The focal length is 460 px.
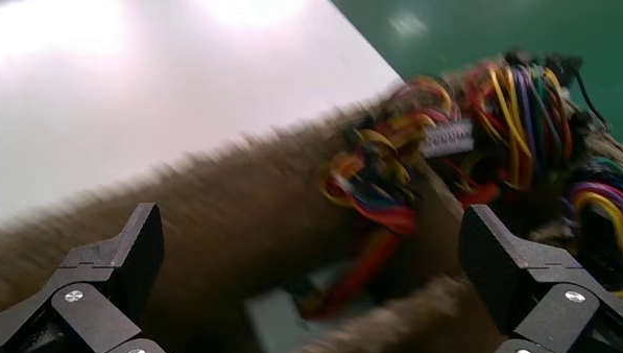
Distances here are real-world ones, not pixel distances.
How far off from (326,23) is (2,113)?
0.510 metres

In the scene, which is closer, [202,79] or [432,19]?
[202,79]

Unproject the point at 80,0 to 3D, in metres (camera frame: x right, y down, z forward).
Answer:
(-0.426, -0.325, 0.816)

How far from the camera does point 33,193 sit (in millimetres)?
557

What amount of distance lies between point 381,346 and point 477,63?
57.46 inches

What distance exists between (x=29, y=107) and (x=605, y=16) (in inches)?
69.70

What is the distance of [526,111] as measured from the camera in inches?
9.49

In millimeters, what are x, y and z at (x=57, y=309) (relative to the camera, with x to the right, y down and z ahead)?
(-53, 28, 90)

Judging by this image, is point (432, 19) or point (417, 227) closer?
point (417, 227)

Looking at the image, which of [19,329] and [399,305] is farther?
[399,305]

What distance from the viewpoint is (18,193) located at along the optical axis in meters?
0.558

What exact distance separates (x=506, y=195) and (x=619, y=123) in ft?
4.296

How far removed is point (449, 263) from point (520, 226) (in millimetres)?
65

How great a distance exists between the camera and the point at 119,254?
11.3cm

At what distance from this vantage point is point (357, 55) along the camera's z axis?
0.680 meters

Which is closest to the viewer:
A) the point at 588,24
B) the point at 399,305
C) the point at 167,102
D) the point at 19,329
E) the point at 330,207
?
the point at 19,329

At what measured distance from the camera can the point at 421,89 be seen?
0.857 ft

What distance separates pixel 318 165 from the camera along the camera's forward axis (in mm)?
264

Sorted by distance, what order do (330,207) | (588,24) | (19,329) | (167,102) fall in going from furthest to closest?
(588,24) > (167,102) > (330,207) > (19,329)

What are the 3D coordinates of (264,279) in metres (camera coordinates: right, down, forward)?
(-0.034, 0.074, 0.324)

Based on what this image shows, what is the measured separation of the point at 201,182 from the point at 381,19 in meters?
1.584

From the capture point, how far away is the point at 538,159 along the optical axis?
0.248 meters

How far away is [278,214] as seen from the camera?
27.6 cm
